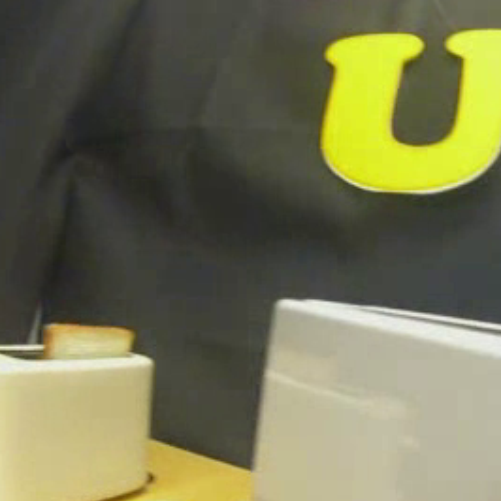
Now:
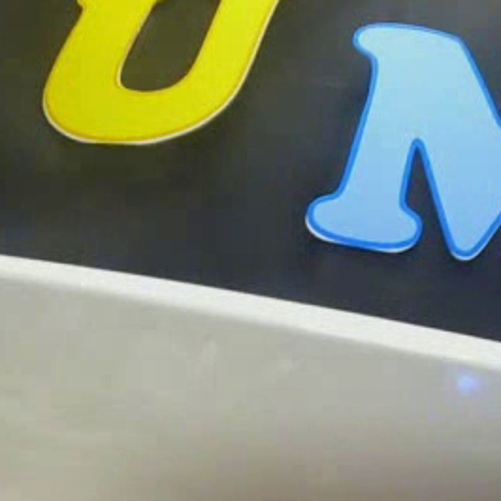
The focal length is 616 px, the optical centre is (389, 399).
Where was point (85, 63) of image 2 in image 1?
[354, 118]
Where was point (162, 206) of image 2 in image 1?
[445, 245]
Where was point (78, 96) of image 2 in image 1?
[356, 150]
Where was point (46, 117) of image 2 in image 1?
[330, 168]
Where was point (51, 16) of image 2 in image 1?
[303, 72]
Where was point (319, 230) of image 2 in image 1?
out of view
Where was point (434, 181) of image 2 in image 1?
out of view
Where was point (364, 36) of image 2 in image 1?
out of view
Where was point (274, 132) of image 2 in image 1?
out of view
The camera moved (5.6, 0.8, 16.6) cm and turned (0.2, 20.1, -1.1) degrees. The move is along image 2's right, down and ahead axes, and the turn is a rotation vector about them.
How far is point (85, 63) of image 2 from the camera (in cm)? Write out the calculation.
Match in image 1: (354, 118)
Lens distortion: too large to triangulate
Depth by eye ≈ 59.0 cm
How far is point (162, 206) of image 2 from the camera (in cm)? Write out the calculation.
Match in image 1: (445, 245)
Lens distortion: too large to triangulate
Depth by eye ≈ 60.1 cm
